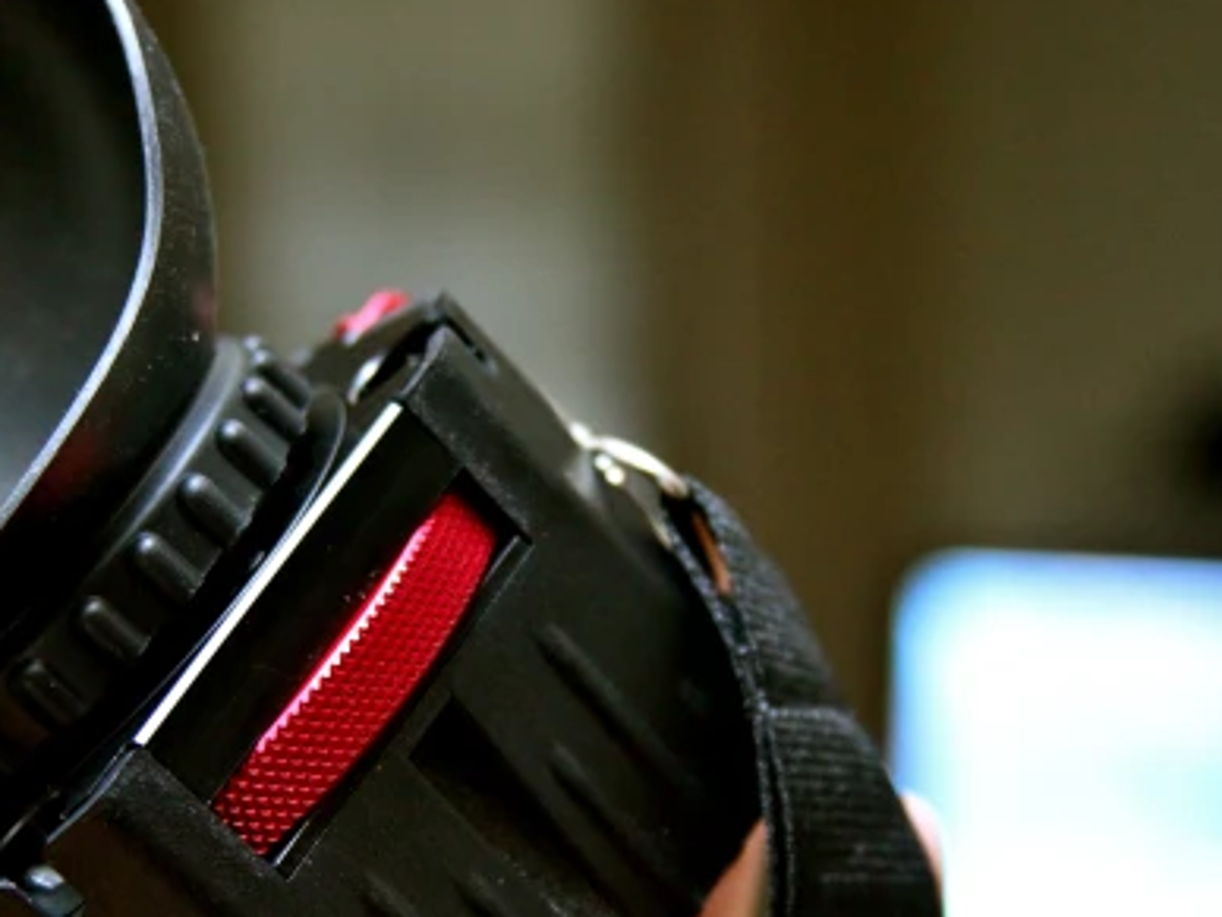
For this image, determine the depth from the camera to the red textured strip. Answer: Its depth is about 33.3 cm.
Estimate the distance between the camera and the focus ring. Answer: Depth: 32.4 cm.
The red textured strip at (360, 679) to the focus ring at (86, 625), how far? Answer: Best guess: 2.7 cm.
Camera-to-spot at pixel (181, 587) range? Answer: About 32.7 cm.
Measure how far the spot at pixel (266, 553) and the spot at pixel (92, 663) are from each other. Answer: Looks like 2.0 cm.
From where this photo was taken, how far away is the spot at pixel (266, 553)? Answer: 33.4 cm, roughly.
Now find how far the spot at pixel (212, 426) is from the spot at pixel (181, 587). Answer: Around 1.6 cm, point to point.
